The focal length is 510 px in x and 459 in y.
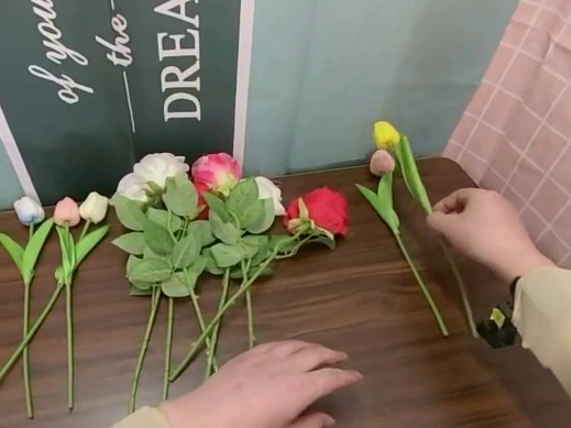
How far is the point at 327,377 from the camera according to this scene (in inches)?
17.56

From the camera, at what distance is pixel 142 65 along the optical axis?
1.901 feet

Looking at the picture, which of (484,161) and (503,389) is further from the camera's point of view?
(484,161)

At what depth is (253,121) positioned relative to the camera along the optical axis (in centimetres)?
69.5

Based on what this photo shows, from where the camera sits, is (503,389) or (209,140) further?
(209,140)

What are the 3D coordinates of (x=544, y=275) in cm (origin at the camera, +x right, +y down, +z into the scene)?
(22.3, 6.0, 48.5)

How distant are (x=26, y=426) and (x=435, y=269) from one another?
20.31 inches

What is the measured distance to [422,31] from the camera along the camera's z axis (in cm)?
66.0

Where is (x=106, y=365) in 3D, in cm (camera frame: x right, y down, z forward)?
(-19.3, 18.2, 52.4)

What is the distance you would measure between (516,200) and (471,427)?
37.0 centimetres

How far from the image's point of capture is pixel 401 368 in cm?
57.2

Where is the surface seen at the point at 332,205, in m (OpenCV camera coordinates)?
(0.058, -0.012, 0.675)

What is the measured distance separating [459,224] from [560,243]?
21.3 cm

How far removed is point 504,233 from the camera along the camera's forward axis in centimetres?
53.8

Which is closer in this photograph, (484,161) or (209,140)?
(209,140)

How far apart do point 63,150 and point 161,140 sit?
133 mm

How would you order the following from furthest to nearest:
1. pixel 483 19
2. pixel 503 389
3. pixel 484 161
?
pixel 484 161
pixel 483 19
pixel 503 389

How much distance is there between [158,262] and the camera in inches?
22.86

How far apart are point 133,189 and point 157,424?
36.5cm

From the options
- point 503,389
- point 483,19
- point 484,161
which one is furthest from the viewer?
point 484,161

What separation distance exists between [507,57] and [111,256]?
1.909 ft

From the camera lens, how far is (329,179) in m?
0.79

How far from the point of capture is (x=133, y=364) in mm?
527
